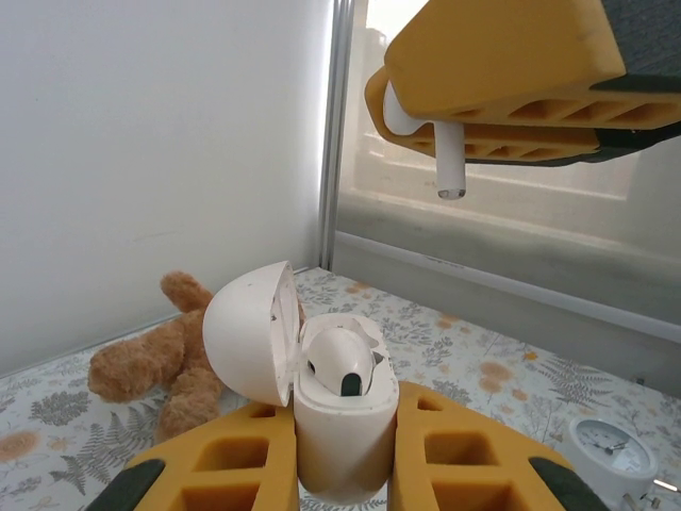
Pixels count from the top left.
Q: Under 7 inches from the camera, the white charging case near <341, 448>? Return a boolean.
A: true
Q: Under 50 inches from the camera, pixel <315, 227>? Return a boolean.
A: true
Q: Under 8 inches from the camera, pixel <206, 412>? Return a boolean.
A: false
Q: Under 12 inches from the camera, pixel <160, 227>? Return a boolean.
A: false
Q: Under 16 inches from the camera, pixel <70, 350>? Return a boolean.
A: false
